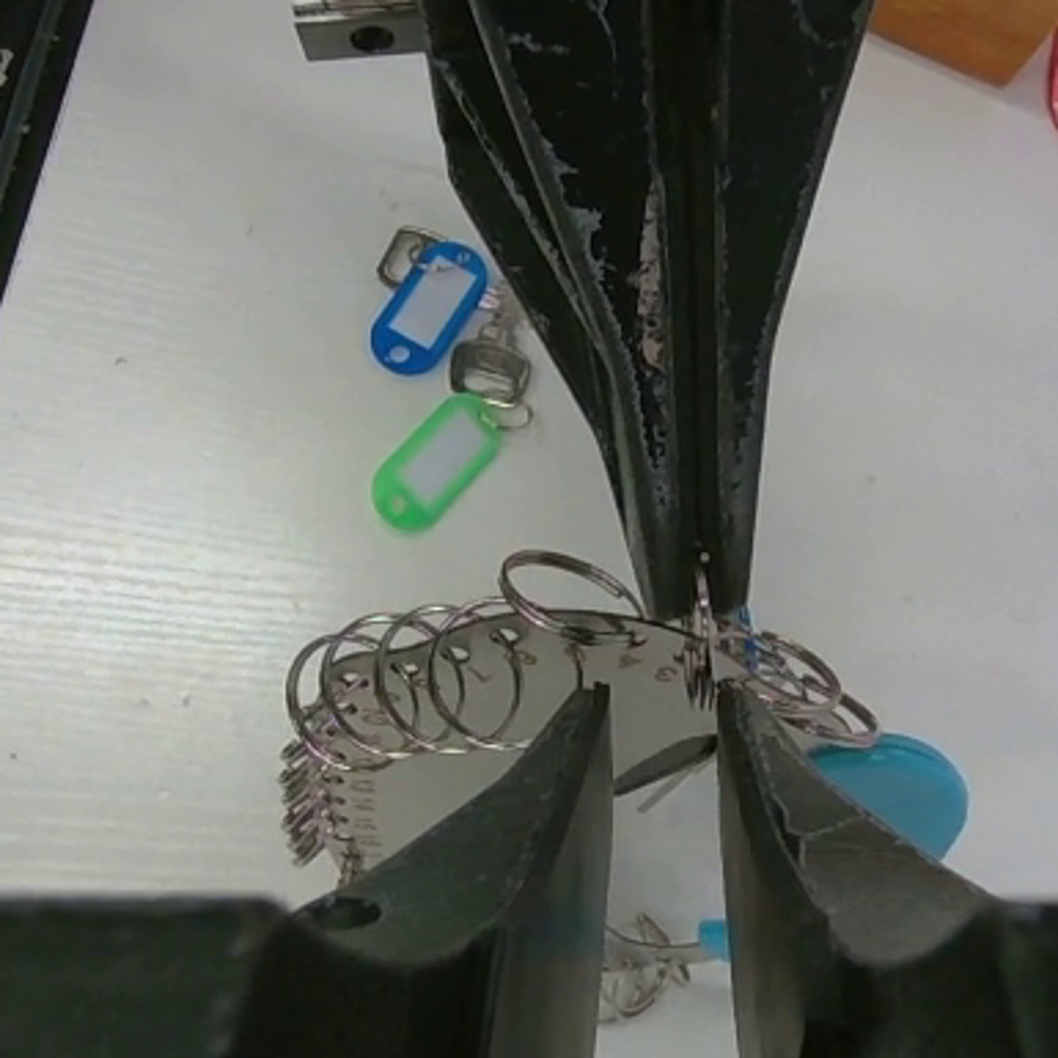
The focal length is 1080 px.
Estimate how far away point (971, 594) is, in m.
0.364
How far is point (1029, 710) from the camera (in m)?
0.357
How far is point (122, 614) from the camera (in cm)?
28.2
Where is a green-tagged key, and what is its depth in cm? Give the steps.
Pixel: (443, 457)
Edge pixels: (384, 518), (490, 411)
Apparent size = √((490 − 384)² + (518 − 411)²) = 151 px
Actual size ≈ 4.6 cm
Depth = focal length × actual size ÷ apparent size = 1080 × 4.6 ÷ 151 = 32.9 cm
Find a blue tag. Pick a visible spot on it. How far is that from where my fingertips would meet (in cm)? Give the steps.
Where the fingertips would meet: at (665, 707), depth ≈ 14.9 cm
Blue tag: at (419, 322), depth ≈ 32.8 cm
Forward = object depth − fingertip depth = 32.8 − 14.9 = 17.9 cm
Right of the fingertips ≈ -7.7 cm
Down from the fingertips ≈ -9.7 cm
Straight-line distance = √(forward² + right² + down²) = √(17.9² + (-7.7)² + (-9.7)²) = 21.8 cm
